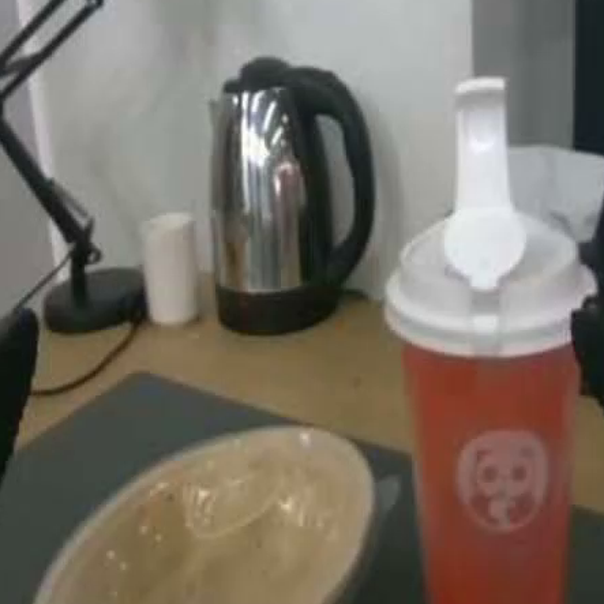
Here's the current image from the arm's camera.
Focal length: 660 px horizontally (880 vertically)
Q: Any idea how wide the cup at (168, 235) is?
A: 6.6cm
Q: How far from the camera would you say the cup at (168, 235) is?
A: 81.0cm
